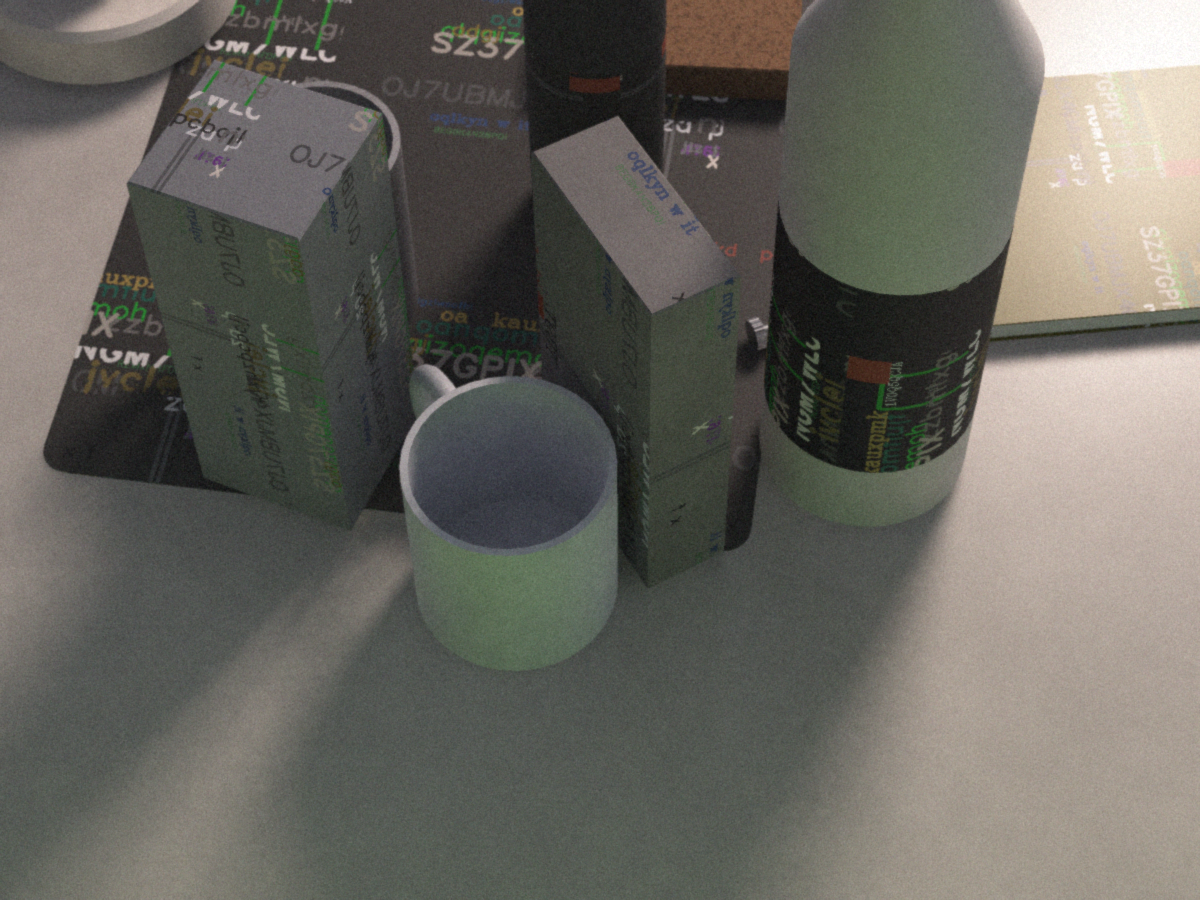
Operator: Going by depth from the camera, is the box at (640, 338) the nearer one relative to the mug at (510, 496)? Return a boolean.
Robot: True
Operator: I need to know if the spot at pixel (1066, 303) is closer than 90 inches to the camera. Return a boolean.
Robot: True
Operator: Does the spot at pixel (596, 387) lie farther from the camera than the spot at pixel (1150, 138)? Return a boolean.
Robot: False
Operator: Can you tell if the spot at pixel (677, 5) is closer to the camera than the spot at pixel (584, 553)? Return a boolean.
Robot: False
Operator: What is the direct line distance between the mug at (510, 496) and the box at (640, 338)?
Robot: Close to 6.6 inches.
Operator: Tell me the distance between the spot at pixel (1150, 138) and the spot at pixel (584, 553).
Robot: About 14.7 inches, straight-line.
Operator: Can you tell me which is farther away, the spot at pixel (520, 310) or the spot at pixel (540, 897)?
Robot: The farther one is the spot at pixel (520, 310).
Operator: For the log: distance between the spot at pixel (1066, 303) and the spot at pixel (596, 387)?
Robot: Around 9.6 inches, point to point.
